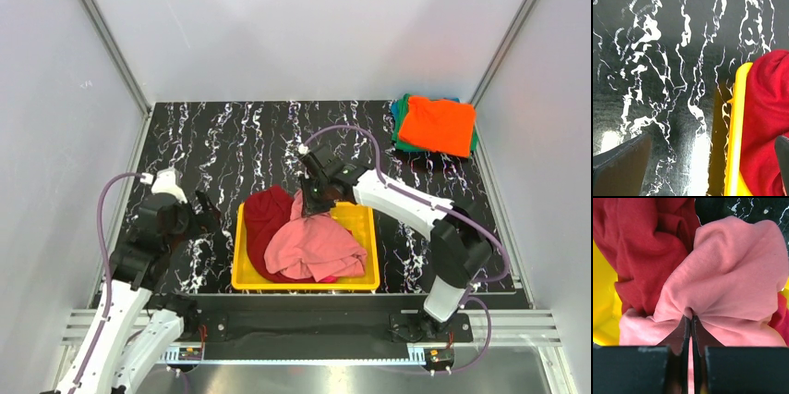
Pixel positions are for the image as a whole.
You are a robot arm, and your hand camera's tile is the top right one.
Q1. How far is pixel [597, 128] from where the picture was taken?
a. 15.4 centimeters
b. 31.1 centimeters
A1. b

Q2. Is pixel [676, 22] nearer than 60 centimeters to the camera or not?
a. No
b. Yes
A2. b

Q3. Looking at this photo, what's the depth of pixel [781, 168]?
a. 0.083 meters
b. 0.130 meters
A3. b

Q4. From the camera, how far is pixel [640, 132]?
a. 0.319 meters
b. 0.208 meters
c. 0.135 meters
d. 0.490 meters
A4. a

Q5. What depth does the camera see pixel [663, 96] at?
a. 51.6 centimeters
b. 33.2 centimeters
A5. b

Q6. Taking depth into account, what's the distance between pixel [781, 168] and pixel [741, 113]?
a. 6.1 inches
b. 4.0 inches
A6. a

